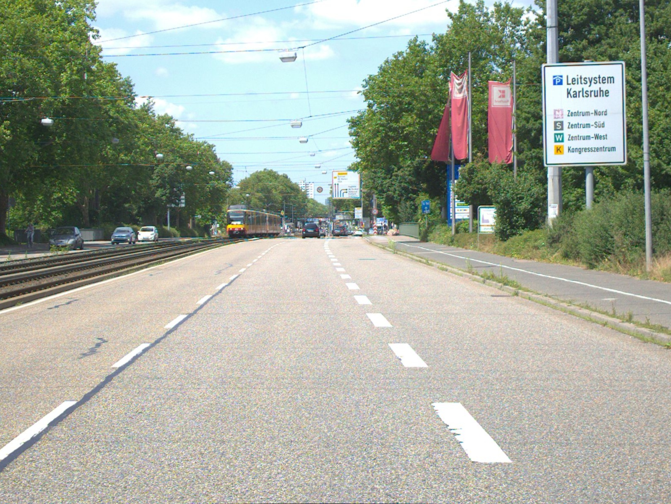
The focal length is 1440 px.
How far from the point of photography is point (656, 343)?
17479mm

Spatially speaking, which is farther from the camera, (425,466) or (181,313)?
(181,313)

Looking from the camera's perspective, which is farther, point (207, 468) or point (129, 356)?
point (129, 356)

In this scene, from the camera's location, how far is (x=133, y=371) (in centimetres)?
1400

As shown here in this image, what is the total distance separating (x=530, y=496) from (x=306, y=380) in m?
5.68

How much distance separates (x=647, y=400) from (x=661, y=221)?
2083 cm

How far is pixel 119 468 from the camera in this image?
8586mm

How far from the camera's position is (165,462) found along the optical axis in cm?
885

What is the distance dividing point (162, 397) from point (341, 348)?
4.55m

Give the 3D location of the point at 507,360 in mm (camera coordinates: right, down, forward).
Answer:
(1820, 1144, 15260)

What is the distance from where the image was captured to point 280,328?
1947 centimetres

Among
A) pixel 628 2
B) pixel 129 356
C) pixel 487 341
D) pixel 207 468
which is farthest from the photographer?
pixel 628 2

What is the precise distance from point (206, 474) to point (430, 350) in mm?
8183

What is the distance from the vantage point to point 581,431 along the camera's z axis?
33.8ft

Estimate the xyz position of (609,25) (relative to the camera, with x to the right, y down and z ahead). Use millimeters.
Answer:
(12721, -10398, 66730)

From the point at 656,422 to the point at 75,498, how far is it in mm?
4936

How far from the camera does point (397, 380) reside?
1339 cm

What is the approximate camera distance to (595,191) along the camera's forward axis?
1948 inches

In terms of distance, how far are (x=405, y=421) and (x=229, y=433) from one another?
1444 mm

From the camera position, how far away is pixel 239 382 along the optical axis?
43.2 feet

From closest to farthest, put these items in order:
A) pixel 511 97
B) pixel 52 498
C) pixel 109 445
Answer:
pixel 52 498 → pixel 109 445 → pixel 511 97

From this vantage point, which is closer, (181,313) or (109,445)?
(109,445)

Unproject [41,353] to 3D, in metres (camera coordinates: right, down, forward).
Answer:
(-3.26, 1.11, 15.92)
